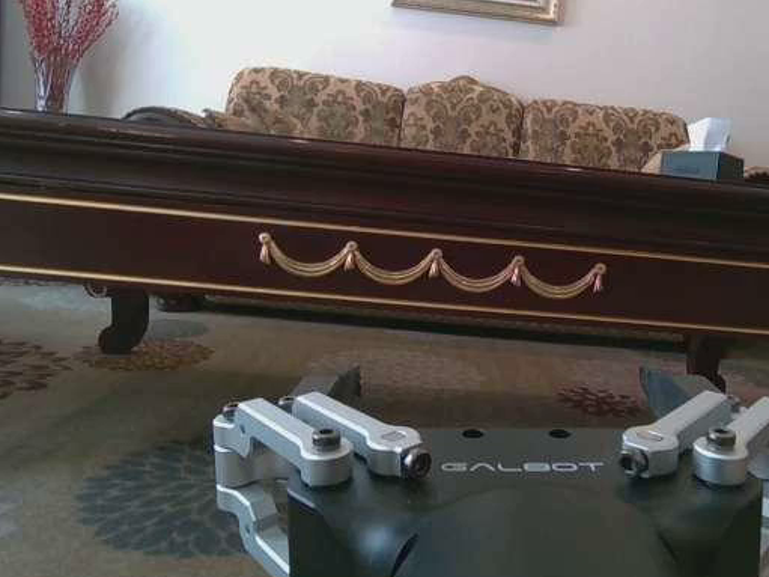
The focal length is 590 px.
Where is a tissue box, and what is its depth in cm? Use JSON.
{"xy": [685, 163], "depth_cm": 114.9}
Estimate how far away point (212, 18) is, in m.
2.771
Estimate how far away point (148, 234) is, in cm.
74.5
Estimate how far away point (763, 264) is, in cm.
79.8
